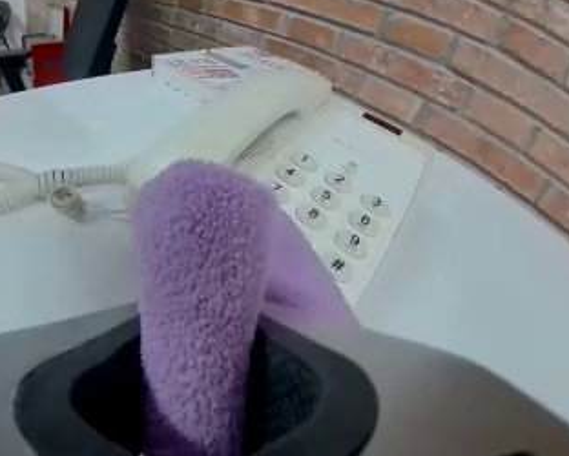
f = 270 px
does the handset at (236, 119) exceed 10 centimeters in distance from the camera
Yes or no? Yes
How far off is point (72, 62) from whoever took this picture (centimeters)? 53.3 centimeters
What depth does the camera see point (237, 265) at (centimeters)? 7.2 centimeters
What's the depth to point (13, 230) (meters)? 0.125 meters
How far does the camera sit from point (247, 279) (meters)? 0.073 meters
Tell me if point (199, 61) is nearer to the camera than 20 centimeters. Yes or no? No
